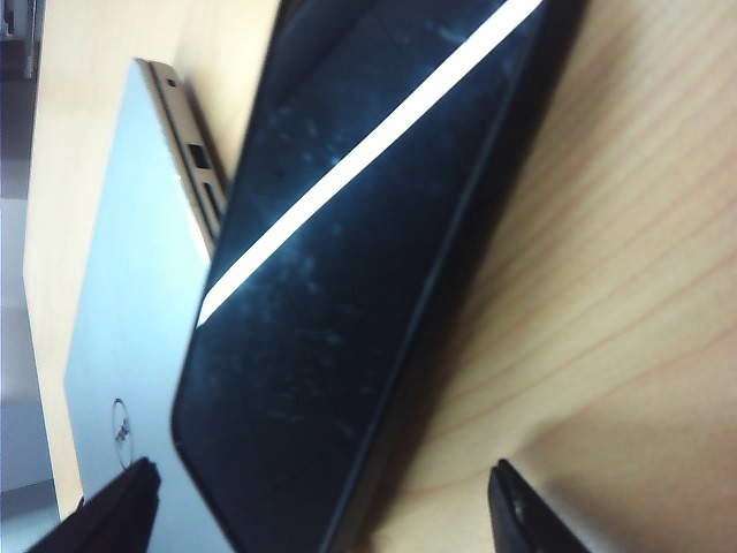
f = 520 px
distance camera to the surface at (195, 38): 22.7 cm
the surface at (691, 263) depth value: 7.9 cm
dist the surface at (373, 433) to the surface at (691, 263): 7.0 cm
